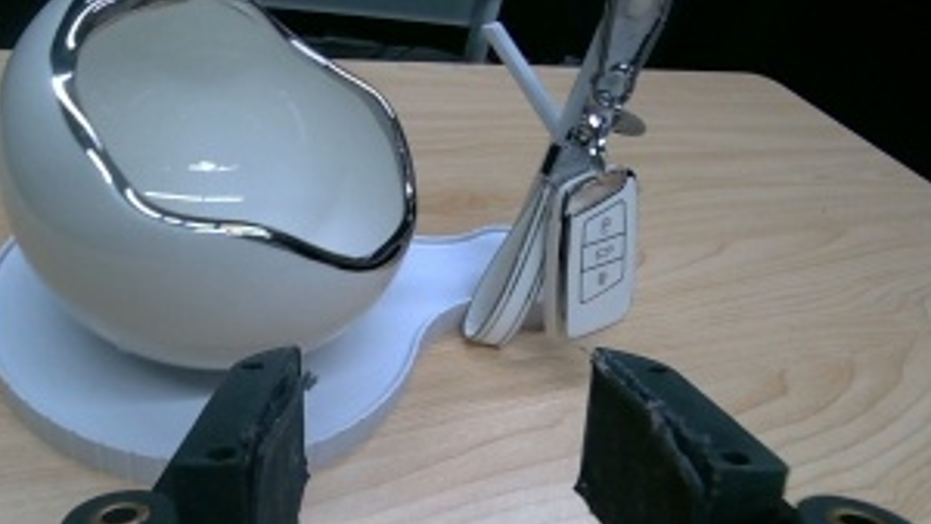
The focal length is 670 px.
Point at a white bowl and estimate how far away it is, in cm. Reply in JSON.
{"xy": [206, 168], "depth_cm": 26.2}
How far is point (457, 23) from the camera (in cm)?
174.2
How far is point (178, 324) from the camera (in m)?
0.192
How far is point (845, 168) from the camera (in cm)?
52.7
